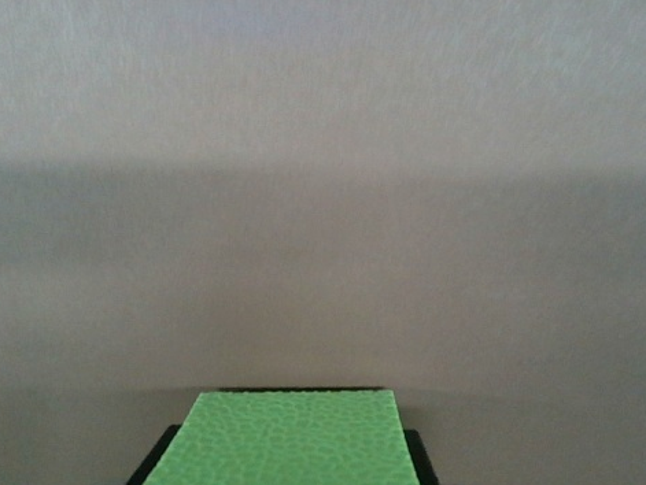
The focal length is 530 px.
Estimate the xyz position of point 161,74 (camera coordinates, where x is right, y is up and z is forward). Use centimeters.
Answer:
(-4.4, 4.6, 14.7)

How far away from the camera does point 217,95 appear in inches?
5.79

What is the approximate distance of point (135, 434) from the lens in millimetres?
172

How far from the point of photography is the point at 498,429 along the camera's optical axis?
16.1 centimetres

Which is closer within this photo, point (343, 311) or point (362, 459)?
point (362, 459)

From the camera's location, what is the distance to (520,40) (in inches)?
5.46

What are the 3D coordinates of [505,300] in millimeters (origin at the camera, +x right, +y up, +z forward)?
(53, -17, 152)

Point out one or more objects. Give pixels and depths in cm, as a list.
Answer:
- green block (279, 476): 11.5 cm

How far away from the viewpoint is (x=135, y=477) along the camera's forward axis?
0.125 meters

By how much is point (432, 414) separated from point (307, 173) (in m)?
0.083

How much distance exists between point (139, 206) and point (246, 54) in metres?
0.053

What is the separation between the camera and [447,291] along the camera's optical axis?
153 mm

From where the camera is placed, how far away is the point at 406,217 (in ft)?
0.490

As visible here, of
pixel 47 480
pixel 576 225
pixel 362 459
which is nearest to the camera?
pixel 362 459

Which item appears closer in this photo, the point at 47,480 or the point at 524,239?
the point at 524,239

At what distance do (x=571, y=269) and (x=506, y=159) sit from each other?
3.7 cm

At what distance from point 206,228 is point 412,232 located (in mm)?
59

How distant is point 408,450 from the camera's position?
13.9 centimetres
